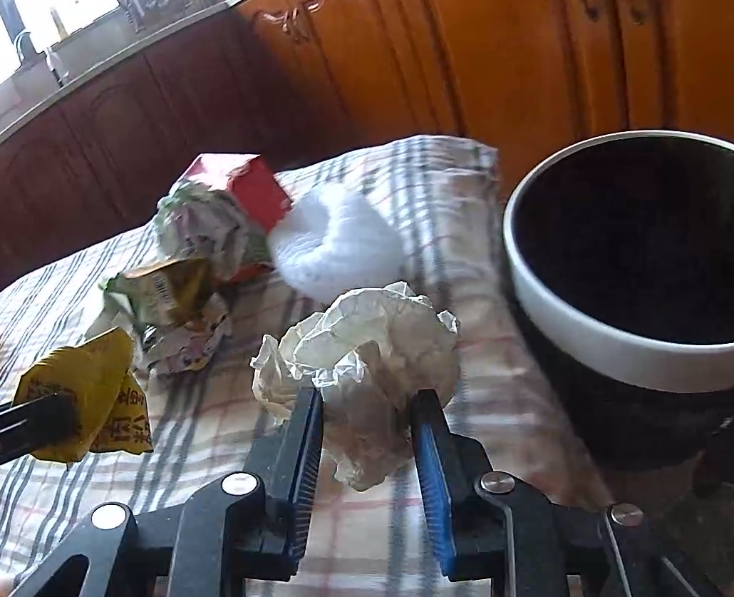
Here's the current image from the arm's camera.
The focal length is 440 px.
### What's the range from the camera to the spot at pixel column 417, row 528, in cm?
14.7 cm, roughly.

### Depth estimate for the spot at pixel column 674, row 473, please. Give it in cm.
Its depth is about 17.6 cm.

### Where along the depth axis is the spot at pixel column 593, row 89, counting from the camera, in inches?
The spot at pixel column 593, row 89 sits about 22.2 in away.

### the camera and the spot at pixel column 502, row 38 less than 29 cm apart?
no

